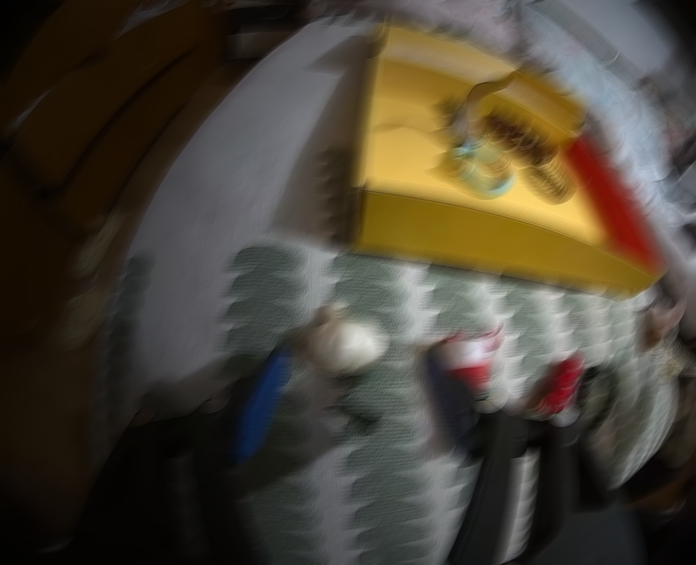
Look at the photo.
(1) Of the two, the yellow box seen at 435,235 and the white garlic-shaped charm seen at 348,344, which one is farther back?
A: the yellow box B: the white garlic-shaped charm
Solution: A
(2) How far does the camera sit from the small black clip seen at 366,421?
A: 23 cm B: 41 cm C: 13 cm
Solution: C
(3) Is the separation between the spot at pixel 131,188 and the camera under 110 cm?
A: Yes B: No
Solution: A
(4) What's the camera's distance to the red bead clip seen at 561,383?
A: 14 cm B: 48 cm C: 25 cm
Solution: A
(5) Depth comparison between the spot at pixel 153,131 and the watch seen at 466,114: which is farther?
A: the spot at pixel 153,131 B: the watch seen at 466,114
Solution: A
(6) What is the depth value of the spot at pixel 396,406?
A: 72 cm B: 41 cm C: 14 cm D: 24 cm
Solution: C
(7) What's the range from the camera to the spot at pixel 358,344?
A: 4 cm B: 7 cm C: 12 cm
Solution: C
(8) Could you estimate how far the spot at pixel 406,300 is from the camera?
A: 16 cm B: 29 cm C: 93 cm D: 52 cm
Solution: A
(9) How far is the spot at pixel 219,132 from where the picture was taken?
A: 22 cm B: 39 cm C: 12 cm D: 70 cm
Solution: A
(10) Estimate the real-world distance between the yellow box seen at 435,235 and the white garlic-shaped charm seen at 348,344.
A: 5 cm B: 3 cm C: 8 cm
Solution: C
